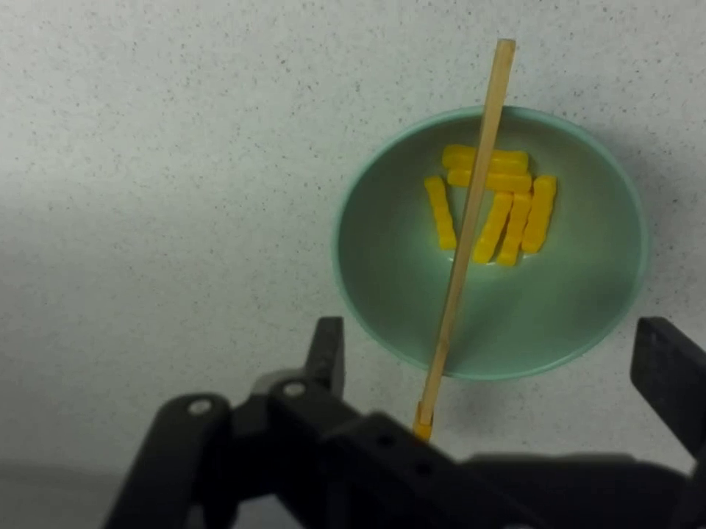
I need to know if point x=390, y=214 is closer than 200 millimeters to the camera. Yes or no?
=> No
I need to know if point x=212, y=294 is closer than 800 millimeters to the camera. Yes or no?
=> Yes
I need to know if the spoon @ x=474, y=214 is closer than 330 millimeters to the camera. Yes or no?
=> Yes
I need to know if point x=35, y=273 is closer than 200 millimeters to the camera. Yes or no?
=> No
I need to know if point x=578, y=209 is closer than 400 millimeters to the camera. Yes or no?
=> Yes
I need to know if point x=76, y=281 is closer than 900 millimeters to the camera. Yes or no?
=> Yes
